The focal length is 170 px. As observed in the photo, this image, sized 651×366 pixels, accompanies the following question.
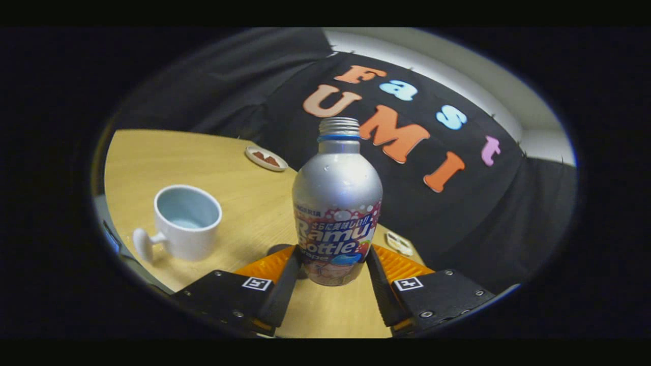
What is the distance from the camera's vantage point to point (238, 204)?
316mm

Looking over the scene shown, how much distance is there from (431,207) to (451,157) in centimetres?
32.1

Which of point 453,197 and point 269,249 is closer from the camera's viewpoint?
point 269,249

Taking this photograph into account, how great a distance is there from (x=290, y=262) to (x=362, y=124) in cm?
80.3

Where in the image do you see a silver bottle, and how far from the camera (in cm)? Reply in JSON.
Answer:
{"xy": [336, 203], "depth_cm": 9.2}

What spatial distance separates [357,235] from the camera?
0.10 m

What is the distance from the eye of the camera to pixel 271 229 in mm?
316

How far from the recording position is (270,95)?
30.60 inches

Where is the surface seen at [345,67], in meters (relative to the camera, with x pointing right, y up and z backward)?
(0.085, 0.805, -0.703)

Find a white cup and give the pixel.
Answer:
(185, 222)

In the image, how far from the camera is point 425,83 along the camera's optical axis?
0.62 m

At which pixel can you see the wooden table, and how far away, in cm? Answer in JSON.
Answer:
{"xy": [239, 173], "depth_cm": 43.8}

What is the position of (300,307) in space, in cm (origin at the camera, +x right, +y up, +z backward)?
(-4.1, -18.8, -17.3)

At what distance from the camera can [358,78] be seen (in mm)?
705

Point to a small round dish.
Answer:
(266, 157)

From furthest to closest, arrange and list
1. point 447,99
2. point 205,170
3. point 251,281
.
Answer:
point 447,99, point 205,170, point 251,281

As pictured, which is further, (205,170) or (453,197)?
(453,197)

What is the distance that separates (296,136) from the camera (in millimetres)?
833

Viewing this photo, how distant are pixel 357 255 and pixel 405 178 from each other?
0.74 meters

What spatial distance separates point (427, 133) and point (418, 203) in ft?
1.35

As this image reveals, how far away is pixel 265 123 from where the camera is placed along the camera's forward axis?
33.36 inches

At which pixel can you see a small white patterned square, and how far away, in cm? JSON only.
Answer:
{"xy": [399, 243], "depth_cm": 63.6}
